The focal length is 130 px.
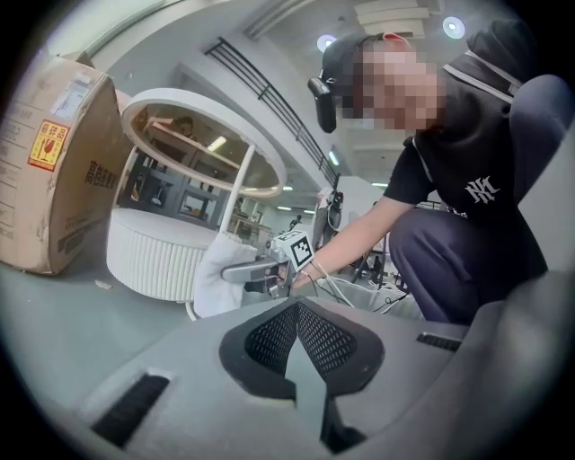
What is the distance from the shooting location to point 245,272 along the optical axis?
0.727 feet

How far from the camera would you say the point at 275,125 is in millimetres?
2737

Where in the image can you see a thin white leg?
(235, 194)

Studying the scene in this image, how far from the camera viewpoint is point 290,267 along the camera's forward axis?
0.886 feet

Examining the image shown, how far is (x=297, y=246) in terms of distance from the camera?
0.935ft

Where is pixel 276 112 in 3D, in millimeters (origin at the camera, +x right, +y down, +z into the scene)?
(-382, -2973, 2809)

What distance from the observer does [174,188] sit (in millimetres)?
835

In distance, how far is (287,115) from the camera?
306.3 cm

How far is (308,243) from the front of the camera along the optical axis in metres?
0.306

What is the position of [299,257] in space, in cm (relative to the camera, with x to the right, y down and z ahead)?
(1.8, 6.1, 28.5)

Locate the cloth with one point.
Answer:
(213,278)

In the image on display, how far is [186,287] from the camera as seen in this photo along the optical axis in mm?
252

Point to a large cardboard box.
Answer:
[50,152]

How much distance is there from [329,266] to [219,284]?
0.259 m

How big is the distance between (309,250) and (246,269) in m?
0.148
